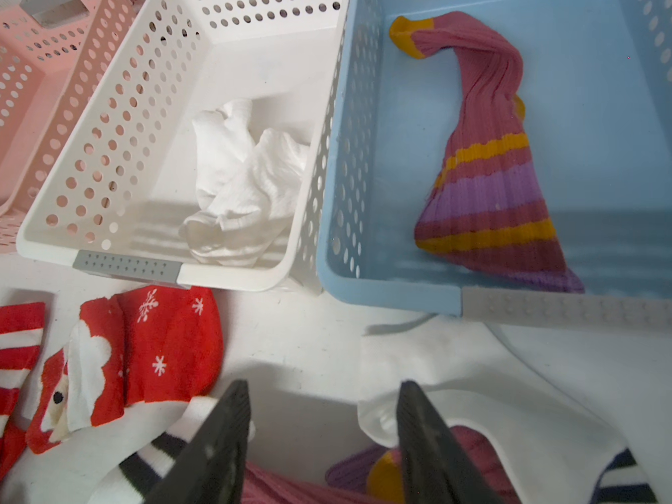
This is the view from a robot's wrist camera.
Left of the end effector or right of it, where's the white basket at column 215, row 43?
Left.
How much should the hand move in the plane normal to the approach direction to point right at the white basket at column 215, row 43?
Left 12.5 centimeters; up 7.4 centimeters.
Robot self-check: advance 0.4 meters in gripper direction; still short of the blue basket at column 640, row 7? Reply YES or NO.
NO.
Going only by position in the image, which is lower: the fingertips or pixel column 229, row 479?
Pixel column 229, row 479.
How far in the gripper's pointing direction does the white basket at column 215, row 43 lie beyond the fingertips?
37.9 centimeters.
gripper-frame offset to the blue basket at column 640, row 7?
Right 23.8 centimeters; up 10.1 centimeters; forward 22.3 centimeters.
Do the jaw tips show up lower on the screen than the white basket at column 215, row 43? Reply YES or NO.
YES.
